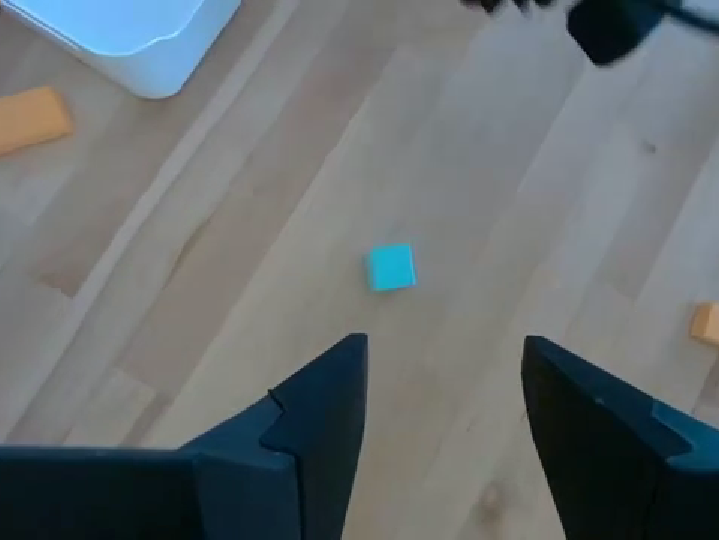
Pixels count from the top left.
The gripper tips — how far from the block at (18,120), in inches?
About 14.3 inches straight-line.
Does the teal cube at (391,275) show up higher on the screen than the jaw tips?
Yes.
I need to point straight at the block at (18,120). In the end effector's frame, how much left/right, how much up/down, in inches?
To line the gripper up with the block at (18,120) in its own frame, it should move 10.5 inches left and 1.7 inches up.
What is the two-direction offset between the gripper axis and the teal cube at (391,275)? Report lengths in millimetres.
It's 18 millimetres left and 65 millimetres down in the gripper's frame.
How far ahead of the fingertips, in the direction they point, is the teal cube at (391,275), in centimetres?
Looks like 23.5 centimetres.
